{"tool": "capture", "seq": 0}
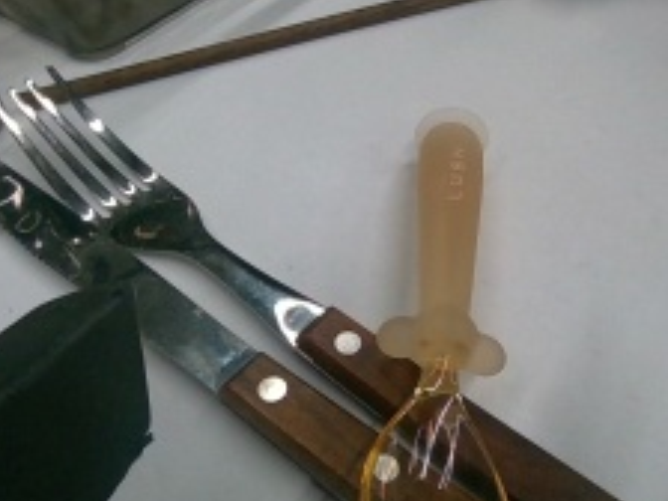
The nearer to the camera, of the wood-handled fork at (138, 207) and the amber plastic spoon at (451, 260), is the amber plastic spoon.
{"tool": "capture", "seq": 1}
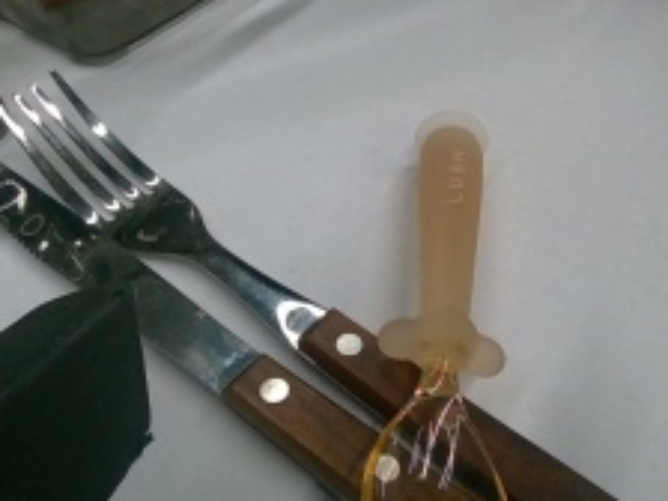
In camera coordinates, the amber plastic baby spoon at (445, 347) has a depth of 0.133m.
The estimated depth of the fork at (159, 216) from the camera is 0.177m.
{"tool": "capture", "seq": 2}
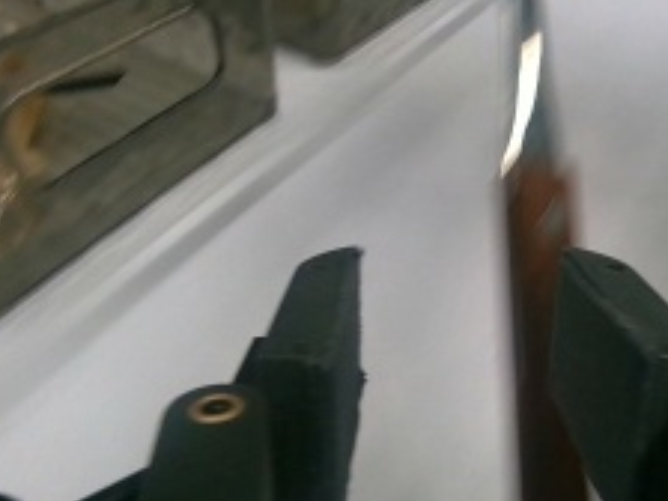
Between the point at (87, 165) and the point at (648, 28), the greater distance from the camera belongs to the point at (648, 28).
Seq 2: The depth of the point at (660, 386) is 0.068m.
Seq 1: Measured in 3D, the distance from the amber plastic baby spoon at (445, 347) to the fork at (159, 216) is 0.087m.
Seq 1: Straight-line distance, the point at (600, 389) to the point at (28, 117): 0.174m.
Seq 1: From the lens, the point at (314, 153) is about 0.198m away.
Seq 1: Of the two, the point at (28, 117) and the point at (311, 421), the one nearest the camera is the point at (311, 421).
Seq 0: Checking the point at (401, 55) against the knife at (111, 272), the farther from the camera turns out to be the point at (401, 55).
